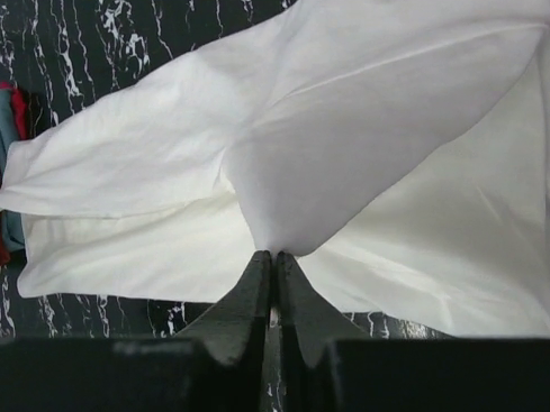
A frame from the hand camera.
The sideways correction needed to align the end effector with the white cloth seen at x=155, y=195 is 12 cm to the left.
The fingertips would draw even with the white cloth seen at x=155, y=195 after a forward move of 20 cm.
